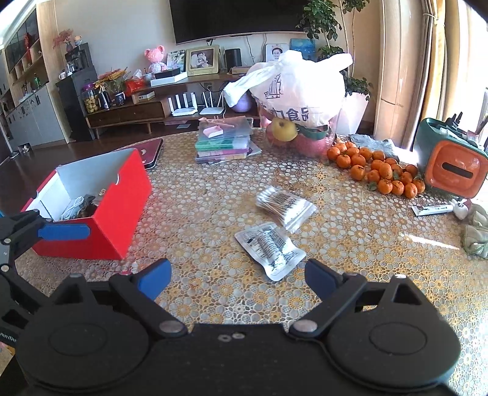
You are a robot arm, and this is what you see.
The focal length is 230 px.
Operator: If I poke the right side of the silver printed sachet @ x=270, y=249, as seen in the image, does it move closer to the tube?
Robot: no
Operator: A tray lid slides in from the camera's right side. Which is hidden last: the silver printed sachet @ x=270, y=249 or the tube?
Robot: the silver printed sachet
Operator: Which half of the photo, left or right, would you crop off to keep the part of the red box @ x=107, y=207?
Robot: right
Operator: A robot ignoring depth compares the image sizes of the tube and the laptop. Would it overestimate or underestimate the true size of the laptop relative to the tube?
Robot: underestimate
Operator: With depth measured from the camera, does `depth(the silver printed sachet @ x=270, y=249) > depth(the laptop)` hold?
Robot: no
